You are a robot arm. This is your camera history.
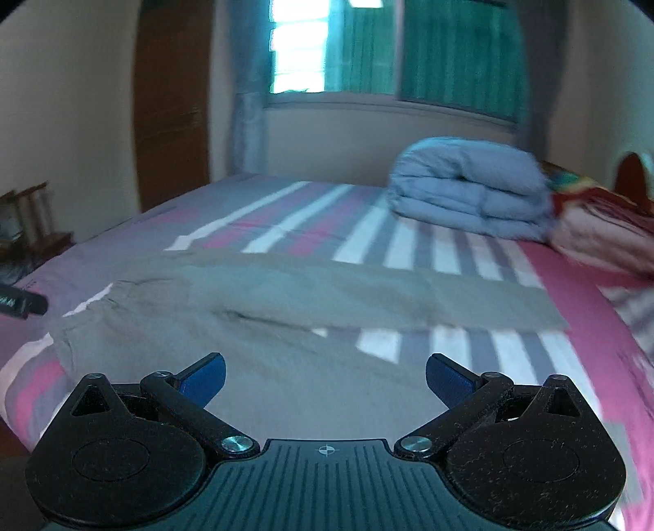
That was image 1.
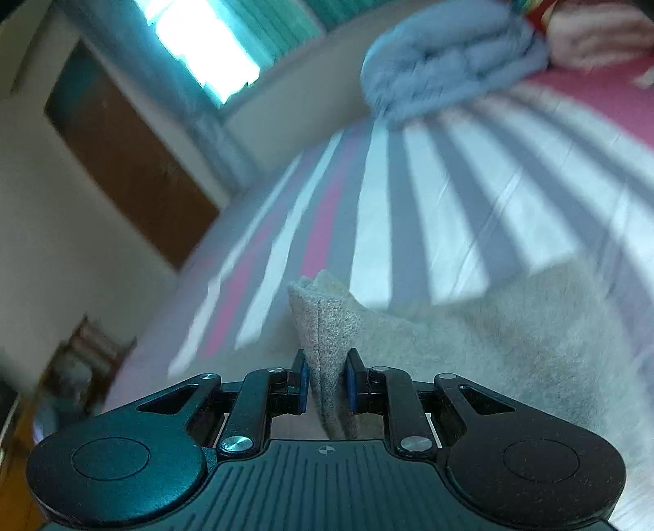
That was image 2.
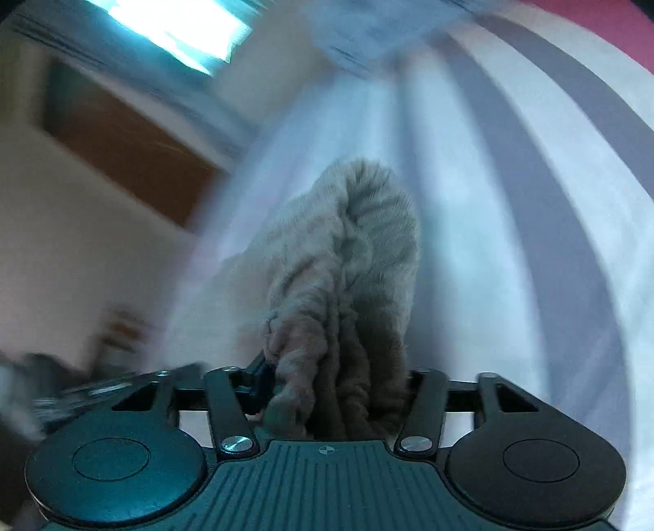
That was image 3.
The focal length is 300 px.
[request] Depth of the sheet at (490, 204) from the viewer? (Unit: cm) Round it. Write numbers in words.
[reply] Twenty-one centimetres
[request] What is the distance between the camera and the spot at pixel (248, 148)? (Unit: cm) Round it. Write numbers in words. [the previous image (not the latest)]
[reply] One hundred sixty-eight centimetres
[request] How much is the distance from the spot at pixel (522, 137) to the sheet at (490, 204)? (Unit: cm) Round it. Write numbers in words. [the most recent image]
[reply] Eight centimetres
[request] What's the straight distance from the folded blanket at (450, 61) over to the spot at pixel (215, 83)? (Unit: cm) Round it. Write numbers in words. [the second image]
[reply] One hundred fifty-nine centimetres
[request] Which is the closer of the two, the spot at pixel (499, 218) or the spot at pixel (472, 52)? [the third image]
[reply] The spot at pixel (499, 218)
